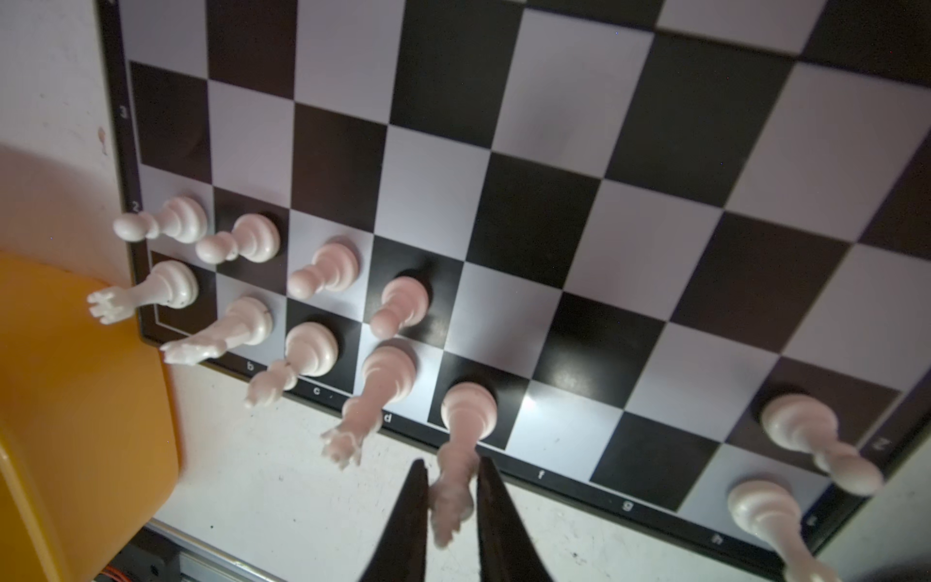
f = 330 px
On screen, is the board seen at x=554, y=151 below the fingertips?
No.
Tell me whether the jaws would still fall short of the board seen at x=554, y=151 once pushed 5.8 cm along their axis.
no
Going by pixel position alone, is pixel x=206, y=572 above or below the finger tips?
In the image, pixel x=206, y=572 is below the finger tips.
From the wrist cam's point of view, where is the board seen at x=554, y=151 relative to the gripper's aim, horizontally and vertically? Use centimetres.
I'd say 3.1 cm to the right and 7.9 cm up.
